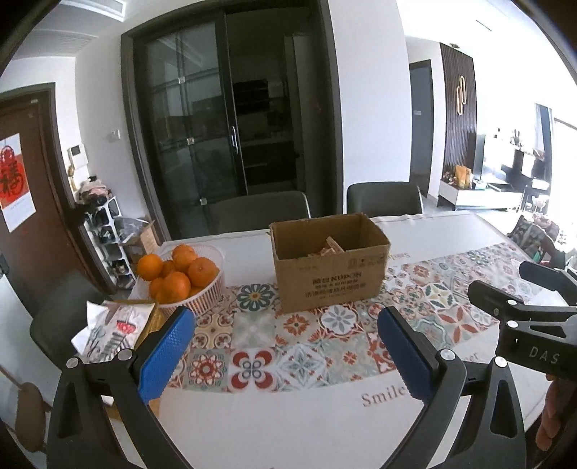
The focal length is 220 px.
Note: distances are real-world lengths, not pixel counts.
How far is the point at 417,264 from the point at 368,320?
262 mm

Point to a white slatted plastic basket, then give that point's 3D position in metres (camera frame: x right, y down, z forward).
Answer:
(202, 299), at (-0.187, 0.122, 0.463)

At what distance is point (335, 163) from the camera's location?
149.5 cm

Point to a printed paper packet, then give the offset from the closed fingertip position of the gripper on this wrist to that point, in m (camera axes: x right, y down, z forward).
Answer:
(112, 325), offset (-0.299, 0.103, 0.146)

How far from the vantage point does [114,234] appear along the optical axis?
4.654 ft

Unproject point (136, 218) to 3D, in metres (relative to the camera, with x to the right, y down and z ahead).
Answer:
(-1.253, -0.223, 1.551)

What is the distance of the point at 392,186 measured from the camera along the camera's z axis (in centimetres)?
85.5

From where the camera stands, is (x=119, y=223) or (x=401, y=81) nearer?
(x=401, y=81)

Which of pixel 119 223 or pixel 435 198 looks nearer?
pixel 119 223

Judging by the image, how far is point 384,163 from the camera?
4.935ft

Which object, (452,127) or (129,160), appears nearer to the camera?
(129,160)

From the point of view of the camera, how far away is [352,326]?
0.429 m

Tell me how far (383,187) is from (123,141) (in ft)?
5.904

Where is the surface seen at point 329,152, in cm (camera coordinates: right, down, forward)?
(33.3, -72.0, 159.2)

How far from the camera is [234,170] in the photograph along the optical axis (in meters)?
1.574

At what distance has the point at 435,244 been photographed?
0.629 metres

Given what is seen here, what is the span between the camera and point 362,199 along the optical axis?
0.850 m

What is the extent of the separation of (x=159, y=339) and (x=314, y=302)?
416 mm

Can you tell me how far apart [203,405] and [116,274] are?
1.919 m
